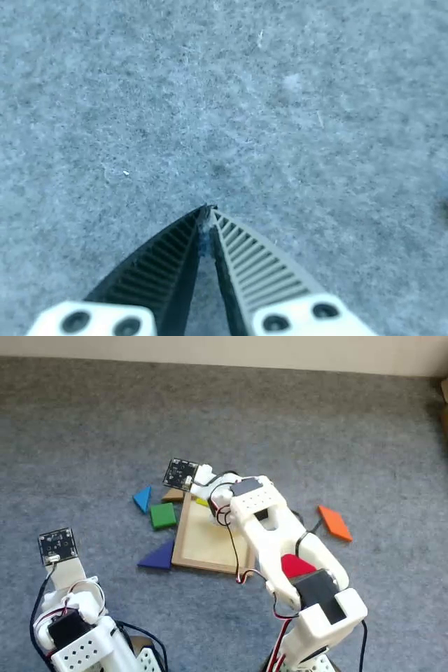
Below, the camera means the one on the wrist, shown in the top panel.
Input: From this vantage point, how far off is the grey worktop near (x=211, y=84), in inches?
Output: ~5.3 in
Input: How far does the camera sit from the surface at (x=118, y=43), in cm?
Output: ~14.2 cm
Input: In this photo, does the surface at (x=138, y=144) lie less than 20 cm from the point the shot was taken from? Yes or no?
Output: yes
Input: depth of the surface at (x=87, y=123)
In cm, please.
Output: ~14.3 cm
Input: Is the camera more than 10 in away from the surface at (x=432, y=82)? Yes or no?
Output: no
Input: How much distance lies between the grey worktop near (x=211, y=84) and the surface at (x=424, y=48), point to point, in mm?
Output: ~84 mm
